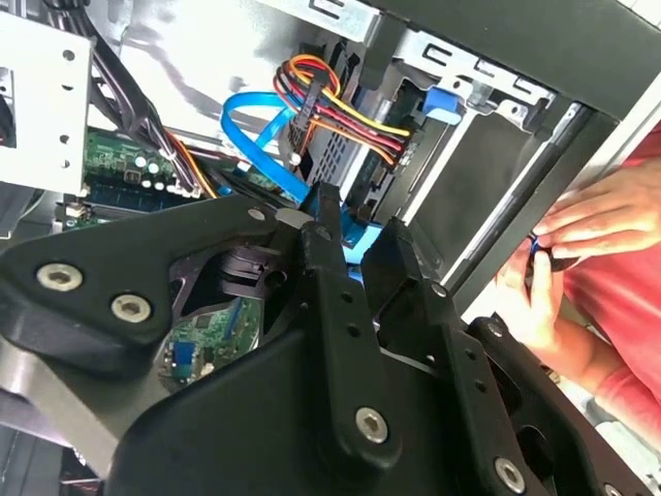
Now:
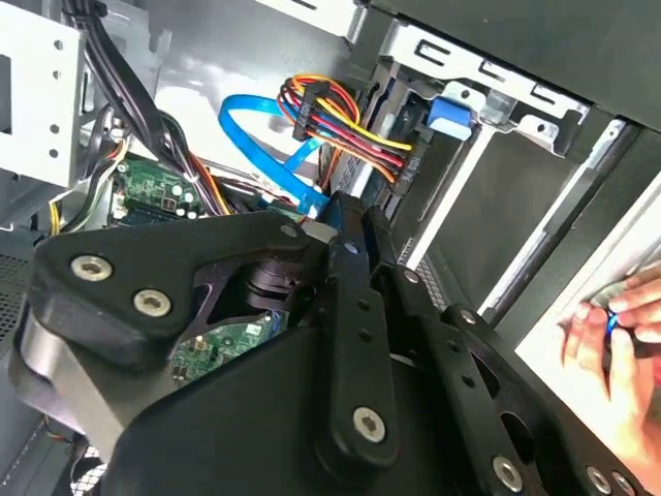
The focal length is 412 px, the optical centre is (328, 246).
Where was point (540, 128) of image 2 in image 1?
[514, 110]
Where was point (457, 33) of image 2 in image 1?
[461, 39]
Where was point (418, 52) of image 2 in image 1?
[426, 54]
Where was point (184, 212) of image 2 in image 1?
[150, 183]
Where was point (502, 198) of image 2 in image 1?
[465, 157]
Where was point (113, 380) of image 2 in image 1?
on the gripper
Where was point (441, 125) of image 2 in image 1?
[438, 114]
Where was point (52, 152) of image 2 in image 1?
[62, 162]
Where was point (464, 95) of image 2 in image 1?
[455, 86]
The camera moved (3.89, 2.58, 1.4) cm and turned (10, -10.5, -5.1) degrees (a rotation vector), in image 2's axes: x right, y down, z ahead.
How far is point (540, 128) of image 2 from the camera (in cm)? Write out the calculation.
Match in image 1: (514, 110)
Lens distortion: small
Without the rotation = (514, 110) rotated by (-10, 10.5, 5.1) degrees = (614, 197)
Parallax in x = 614 - 540 = 74 px
Pixels from centre = 614 - 328 = 286 px
Depth = (focal length * move right - pixels from centre * move ahead) / parallax = (412 * 3.89 - 286 * 1.4) / 74 = (1602.68 - 400.4) / 74 = 1202.28 / 74 = 16.2 cm
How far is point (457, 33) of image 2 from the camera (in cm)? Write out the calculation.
Match in image 1: (461, 39)
Lens distortion: small
Without the rotation = (461, 39) rotated by (-10, 10.5, 5.1) degrees = (553, 126)
Parallax in x = 553 - 457 = 96 px
Pixels from centre = 553 - 328 = 225 px
Depth = (focal length * move right - pixels from centre * move ahead) / parallax = (412 * 3.89 - 225 * 1.4) / 96 = (1602.68 - 315) / 96 = 1287.68 / 96 = 13.4 cm
